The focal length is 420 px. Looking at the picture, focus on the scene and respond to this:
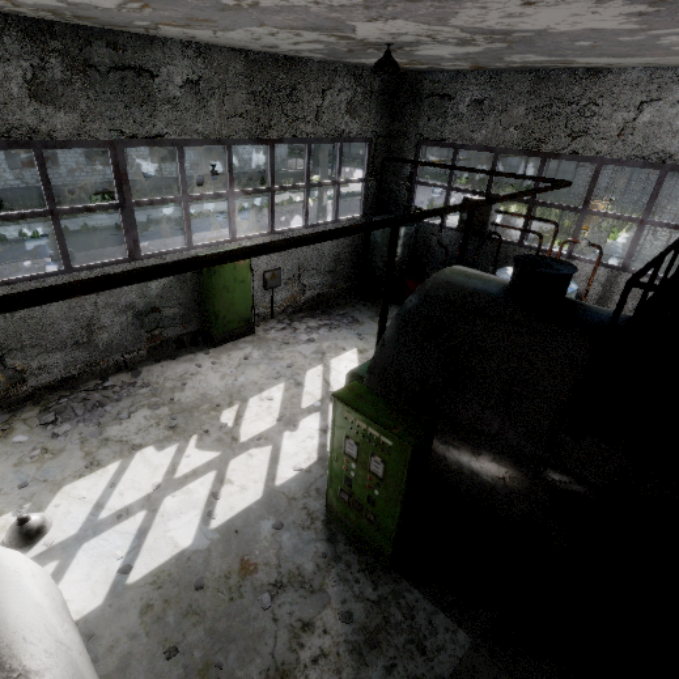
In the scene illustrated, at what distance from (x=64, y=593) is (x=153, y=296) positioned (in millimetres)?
6463

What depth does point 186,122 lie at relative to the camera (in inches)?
358

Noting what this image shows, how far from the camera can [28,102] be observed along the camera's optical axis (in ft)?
23.0

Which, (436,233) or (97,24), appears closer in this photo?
(97,24)

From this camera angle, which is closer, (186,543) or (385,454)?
(385,454)

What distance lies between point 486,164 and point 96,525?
156 feet

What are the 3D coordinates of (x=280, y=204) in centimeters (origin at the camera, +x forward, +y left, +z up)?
(2881, 412, 925)

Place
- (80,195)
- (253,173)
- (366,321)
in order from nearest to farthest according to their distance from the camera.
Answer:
(366,321)
(80,195)
(253,173)

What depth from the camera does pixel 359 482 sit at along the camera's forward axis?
5864 mm

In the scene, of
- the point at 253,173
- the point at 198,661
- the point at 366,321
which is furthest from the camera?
the point at 253,173

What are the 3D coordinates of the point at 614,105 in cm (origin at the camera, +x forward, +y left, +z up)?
(1003, -627, 536)

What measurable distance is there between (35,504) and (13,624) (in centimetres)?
502

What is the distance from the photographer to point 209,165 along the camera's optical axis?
1351 inches

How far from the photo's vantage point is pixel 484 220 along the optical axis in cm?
1244

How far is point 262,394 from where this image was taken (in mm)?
9609

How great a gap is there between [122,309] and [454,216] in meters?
24.4

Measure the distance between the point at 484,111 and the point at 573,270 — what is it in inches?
336

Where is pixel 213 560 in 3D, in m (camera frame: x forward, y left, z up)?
(5.98, 1.85, -3.24)

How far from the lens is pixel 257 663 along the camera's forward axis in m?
4.90

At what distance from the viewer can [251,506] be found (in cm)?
686

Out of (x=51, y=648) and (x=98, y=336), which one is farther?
(x=98, y=336)

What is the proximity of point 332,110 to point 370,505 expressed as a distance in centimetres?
1069

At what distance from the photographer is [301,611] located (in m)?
5.47
